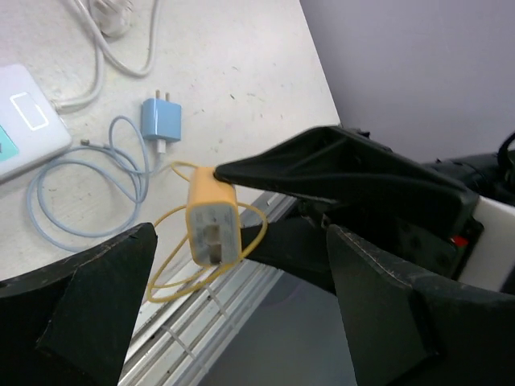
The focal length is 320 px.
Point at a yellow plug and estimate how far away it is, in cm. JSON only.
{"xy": [212, 207], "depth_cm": 16.4}
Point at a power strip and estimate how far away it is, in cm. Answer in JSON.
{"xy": [35, 134], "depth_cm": 26.5}
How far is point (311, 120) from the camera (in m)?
0.608
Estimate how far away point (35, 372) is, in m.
0.073
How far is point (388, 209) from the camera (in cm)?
15.0
